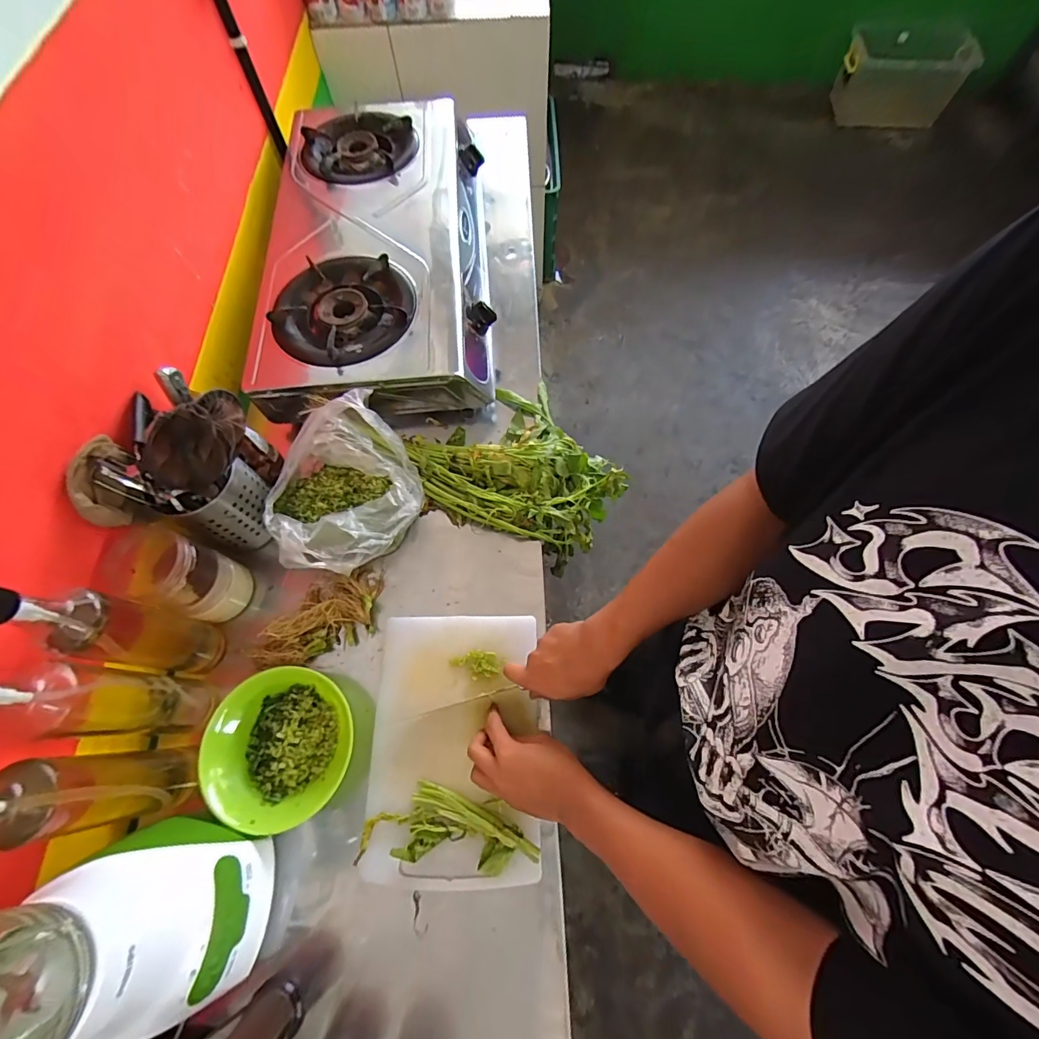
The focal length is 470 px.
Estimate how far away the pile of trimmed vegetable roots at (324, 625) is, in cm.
63.4
